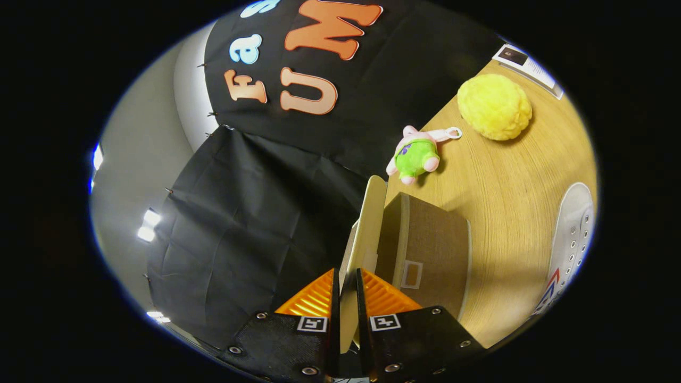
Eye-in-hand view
point column 199, row 168 z distance from camera: 92 cm
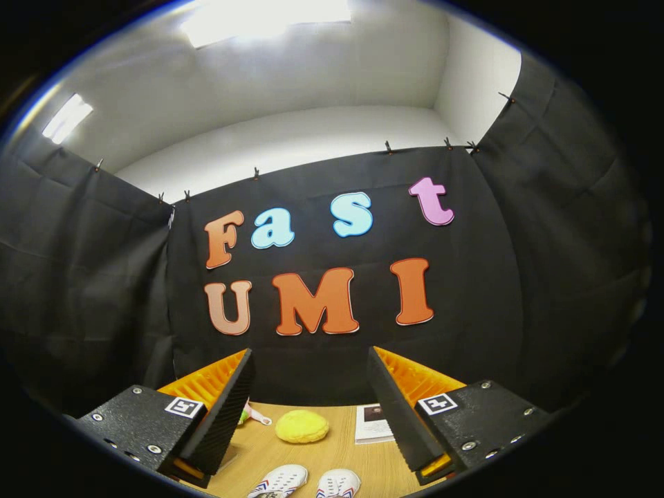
point column 371, row 335 z distance from camera: 86 cm
